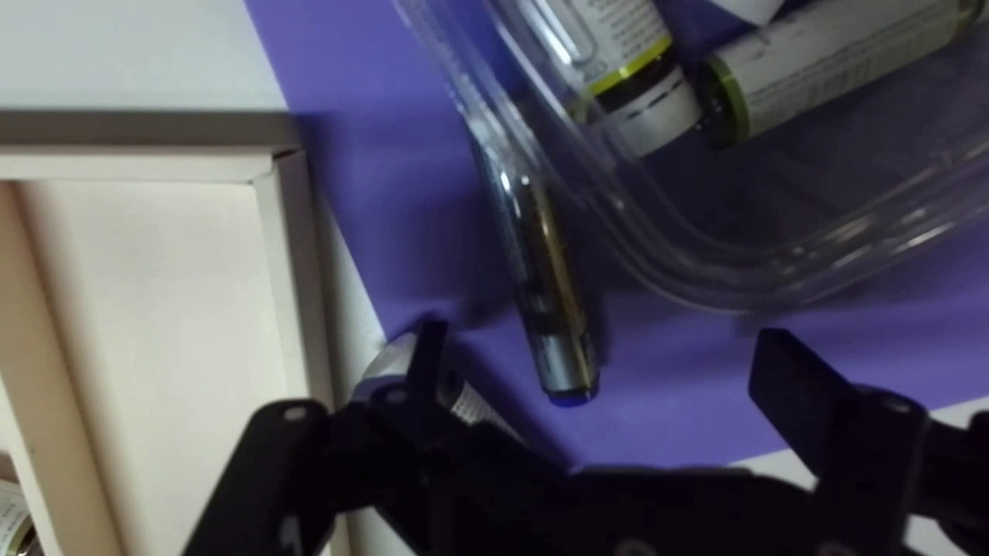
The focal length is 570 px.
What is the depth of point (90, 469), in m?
0.194
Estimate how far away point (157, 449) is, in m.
0.195
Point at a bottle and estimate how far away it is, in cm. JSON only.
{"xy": [606, 37], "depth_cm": 13.0}
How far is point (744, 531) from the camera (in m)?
0.083
